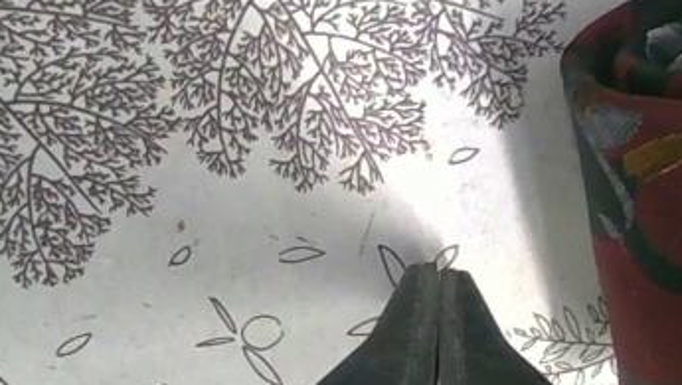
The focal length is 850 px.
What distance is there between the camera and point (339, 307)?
150 millimetres

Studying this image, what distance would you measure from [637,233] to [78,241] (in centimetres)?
8.5

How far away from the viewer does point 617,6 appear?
0.15 m

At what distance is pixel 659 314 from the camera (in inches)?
4.86

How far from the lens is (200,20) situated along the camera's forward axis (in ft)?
0.44

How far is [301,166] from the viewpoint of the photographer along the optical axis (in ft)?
0.47

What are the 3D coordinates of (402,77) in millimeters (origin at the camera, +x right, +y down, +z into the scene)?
(11, -19, 143)

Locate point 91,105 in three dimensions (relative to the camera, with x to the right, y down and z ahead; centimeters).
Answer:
(-3.7, -1.3, 13.3)

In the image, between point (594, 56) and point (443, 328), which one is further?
point (594, 56)

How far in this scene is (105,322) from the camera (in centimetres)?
14.1

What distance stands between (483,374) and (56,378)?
0.252 ft

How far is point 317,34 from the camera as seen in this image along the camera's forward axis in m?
0.14

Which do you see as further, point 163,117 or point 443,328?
point 163,117

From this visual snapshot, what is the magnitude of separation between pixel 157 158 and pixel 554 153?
2.73 inches

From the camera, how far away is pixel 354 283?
15.0cm

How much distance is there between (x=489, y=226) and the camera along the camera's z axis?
0.503ft

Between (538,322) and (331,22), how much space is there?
0.229 feet

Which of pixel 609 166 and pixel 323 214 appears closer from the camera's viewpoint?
pixel 609 166

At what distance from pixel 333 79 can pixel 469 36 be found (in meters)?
0.03

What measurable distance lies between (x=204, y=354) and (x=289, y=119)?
0.138 feet

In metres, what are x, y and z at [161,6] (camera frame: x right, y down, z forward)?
(-0.026, -0.028, 0.131)
